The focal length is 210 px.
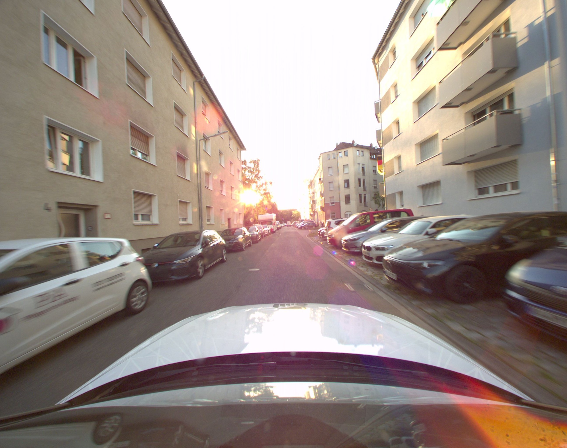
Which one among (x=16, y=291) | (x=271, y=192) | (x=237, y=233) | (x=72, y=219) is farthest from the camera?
(x=271, y=192)

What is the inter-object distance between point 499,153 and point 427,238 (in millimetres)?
7373

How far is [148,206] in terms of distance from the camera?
1104cm

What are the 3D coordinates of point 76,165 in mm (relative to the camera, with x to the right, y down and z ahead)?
(-7289, -1964, 7344)

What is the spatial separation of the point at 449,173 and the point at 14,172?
16.8m

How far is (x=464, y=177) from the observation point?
10458 mm

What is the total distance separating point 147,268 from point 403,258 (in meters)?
5.19

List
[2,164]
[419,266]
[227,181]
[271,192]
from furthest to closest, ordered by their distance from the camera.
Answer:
[271,192] → [227,181] → [2,164] → [419,266]

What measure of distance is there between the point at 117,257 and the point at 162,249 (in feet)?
8.24

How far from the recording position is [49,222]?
6.16 meters

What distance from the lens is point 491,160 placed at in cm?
904

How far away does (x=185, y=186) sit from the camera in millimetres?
14449

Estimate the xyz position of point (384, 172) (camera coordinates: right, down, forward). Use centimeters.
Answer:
(864, -441, 1882)

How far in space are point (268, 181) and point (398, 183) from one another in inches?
1328

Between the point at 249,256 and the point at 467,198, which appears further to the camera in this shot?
the point at 467,198

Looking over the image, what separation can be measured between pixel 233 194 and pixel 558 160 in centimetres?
2614

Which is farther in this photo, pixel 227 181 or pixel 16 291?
pixel 227 181

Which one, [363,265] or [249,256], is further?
[249,256]

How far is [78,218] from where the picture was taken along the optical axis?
8087 millimetres

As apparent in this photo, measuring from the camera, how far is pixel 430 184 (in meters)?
13.5

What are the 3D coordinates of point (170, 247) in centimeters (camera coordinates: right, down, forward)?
(-341, 72, 619)

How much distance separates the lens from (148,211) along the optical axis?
432 inches

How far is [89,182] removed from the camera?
24.5ft
